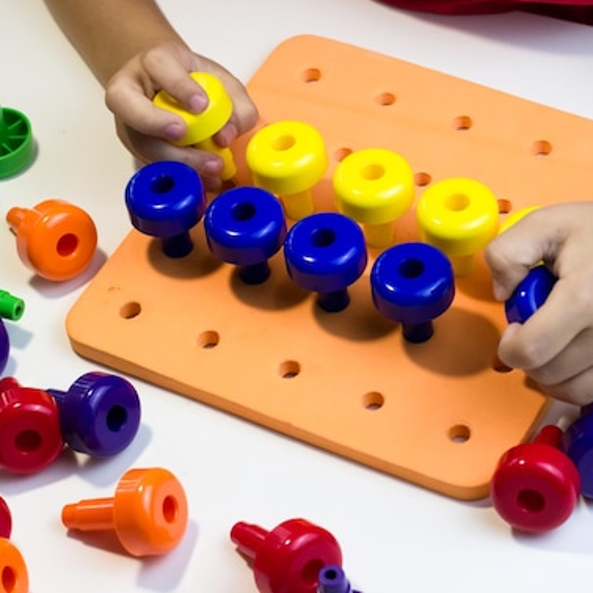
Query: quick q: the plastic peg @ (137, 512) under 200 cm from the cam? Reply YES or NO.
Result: YES
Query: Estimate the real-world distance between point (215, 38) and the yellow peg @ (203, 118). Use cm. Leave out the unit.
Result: 12.7
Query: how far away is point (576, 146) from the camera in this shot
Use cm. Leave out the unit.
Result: 94.7
